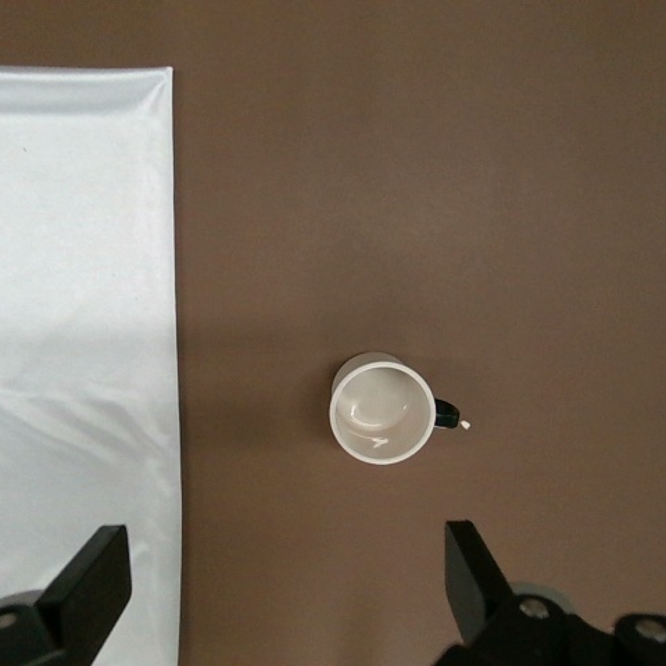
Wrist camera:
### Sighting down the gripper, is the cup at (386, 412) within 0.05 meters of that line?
no

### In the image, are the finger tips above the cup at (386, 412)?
no

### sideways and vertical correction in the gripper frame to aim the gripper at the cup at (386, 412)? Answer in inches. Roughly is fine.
right by 3 inches / down by 3 inches

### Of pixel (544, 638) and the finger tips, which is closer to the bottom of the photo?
pixel (544, 638)

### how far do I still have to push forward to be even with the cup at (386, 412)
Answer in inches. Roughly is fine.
about 15 inches

